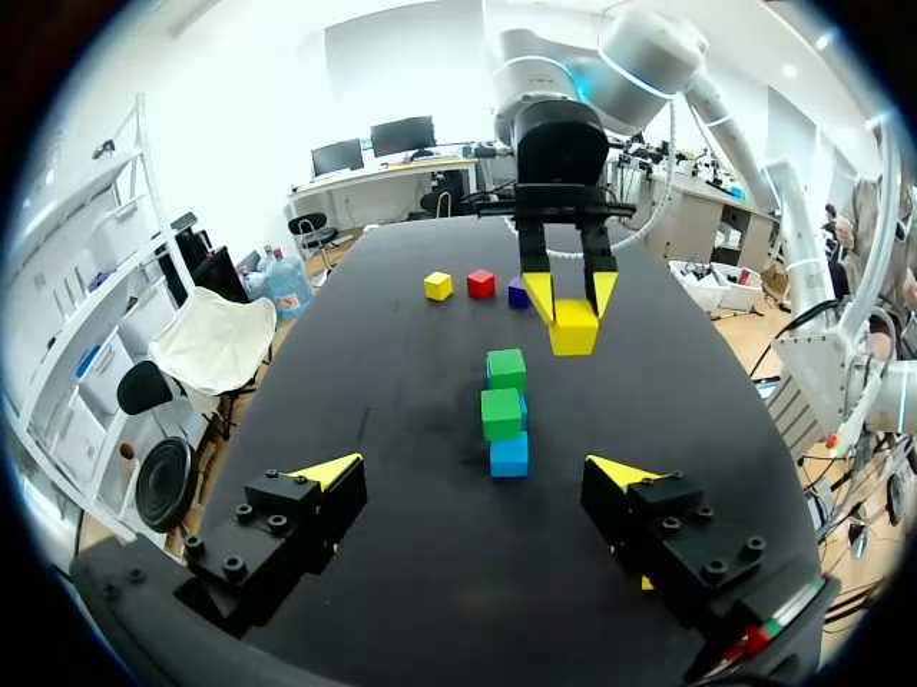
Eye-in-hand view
**If the image is covered over from the top downward, is the green cube at (502, 408) hidden before the red cube at (482, 282)?**
no

**Suppose a laser rangefinder on the camera measures both. Which reflection returns sooner, the red cube at (482, 282) or the blue cube at (507, 451)?**
the blue cube

